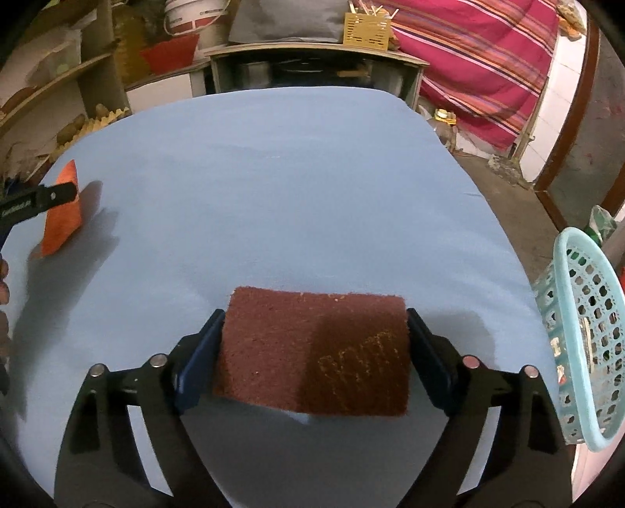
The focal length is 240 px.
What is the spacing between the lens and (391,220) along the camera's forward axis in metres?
0.159

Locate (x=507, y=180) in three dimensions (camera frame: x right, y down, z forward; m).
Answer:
(1.273, -0.447, 1.141)

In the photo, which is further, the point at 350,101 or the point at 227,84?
the point at 227,84

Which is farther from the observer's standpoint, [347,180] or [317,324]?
[347,180]

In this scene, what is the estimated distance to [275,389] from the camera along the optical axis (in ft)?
0.278

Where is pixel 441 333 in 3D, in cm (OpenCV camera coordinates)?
(6.9, 4.6, 11.0)

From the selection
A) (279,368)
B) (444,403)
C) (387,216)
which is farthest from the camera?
(387,216)

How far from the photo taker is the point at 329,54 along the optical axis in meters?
0.702

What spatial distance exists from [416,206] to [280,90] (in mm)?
299

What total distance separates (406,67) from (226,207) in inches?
33.72

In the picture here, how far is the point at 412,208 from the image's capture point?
16.7cm

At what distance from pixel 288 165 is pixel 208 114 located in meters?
0.184

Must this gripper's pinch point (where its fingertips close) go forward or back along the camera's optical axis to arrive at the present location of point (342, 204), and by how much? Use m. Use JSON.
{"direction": "forward", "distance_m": 0.037}

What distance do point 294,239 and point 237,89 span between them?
0.950 meters

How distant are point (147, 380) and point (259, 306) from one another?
0.060 metres

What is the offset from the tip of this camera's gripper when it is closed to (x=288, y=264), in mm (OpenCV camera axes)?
(-15, -28, 7)

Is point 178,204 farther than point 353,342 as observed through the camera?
Yes

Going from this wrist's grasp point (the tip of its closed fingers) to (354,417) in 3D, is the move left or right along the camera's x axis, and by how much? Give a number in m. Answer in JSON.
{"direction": "right", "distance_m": 0.018}

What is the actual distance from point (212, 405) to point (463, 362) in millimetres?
108

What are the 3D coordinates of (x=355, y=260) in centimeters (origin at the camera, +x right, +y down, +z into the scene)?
(2.5, 0.6, 13.9)

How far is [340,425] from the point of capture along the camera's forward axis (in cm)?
8.6

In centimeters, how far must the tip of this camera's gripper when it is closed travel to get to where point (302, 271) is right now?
2.5

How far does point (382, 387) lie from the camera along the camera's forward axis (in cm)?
8.4

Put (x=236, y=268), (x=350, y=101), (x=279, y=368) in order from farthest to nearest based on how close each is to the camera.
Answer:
(x=350, y=101) → (x=236, y=268) → (x=279, y=368)

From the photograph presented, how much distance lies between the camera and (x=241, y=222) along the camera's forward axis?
15.5cm

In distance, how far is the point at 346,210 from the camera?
164 mm

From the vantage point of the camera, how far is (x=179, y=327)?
0.111m
